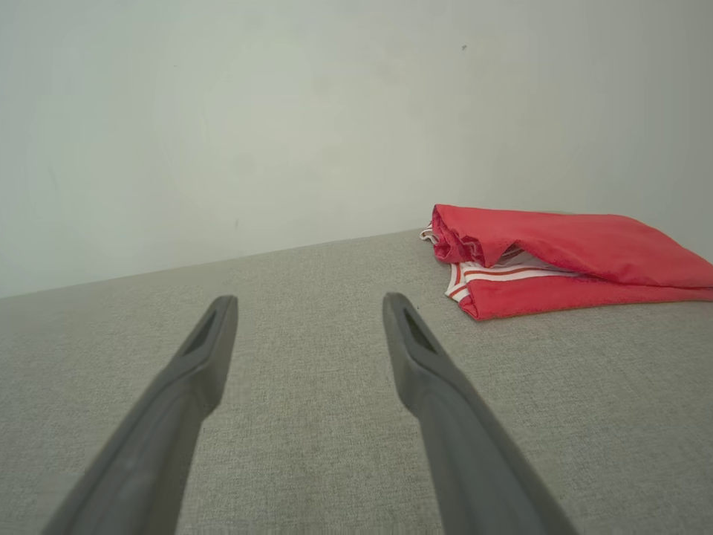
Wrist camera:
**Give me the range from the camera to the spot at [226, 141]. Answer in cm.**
55.7

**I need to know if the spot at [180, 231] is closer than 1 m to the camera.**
Yes.

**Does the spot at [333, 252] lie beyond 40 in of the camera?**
No.

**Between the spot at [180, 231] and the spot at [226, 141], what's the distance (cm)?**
17.2

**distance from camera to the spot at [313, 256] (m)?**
0.426

